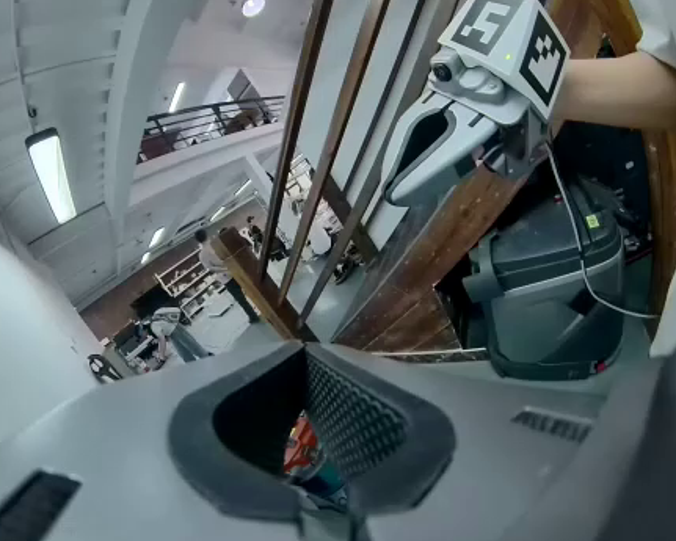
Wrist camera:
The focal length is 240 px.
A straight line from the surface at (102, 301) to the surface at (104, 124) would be 221.9 inches long.
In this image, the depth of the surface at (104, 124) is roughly 41.6 inches.
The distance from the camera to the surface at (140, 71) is 30.3 inches.
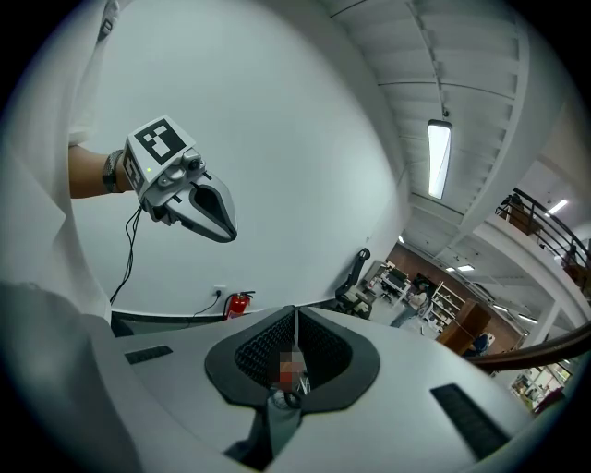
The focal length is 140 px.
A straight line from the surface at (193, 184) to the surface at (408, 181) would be 108.4 inches long.
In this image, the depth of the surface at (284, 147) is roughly 27.4 inches.
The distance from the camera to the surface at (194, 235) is 25.6 inches.
